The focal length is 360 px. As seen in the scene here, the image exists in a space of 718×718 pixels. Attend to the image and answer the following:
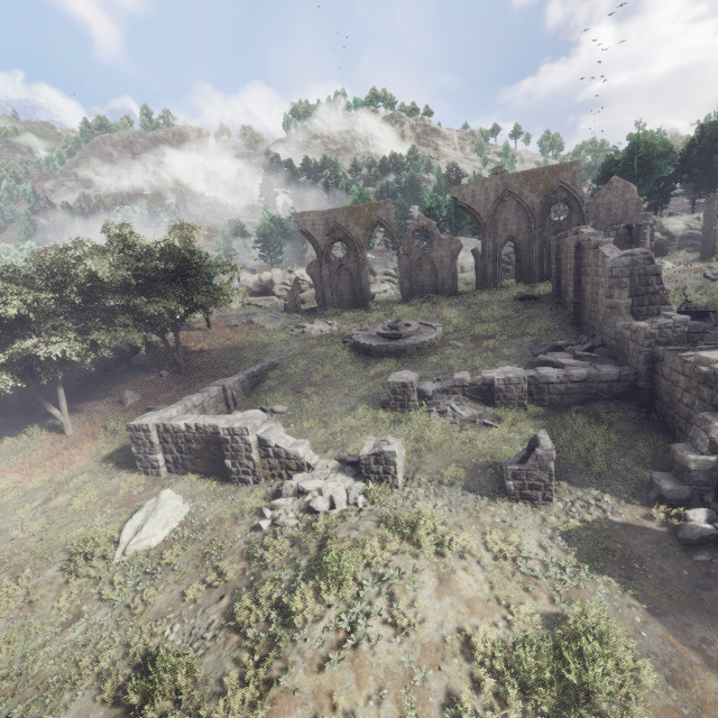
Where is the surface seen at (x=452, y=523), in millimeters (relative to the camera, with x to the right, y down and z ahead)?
(2705, 4746, 10367)

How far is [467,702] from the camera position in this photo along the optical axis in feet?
21.0

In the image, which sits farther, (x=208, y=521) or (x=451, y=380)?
(x=451, y=380)

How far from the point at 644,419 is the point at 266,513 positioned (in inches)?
557

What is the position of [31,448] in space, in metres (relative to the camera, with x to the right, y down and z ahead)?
(-16.99, 4.63, 18.66)

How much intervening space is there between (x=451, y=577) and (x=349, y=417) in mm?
8909

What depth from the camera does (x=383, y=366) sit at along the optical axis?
839 inches

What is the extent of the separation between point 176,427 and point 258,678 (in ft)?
32.4

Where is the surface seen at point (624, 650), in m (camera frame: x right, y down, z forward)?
(5.12, 5.62, 6.93)

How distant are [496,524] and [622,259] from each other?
14.0m

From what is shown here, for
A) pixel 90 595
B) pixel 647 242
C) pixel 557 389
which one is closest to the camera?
pixel 90 595

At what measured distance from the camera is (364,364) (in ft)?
74.1

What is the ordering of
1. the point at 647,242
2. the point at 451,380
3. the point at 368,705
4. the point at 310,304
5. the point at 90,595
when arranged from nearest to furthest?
the point at 368,705, the point at 90,595, the point at 451,380, the point at 647,242, the point at 310,304

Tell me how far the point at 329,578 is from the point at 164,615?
4778mm

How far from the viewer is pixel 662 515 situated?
9.91m

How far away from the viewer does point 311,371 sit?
22.8 meters

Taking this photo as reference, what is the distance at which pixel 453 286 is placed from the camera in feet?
114

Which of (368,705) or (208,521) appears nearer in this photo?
(368,705)

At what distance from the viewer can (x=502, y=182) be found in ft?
105

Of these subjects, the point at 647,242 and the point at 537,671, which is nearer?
the point at 537,671

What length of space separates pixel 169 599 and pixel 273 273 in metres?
49.0

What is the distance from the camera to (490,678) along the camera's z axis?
22.9 feet

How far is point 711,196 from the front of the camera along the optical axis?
27.3m
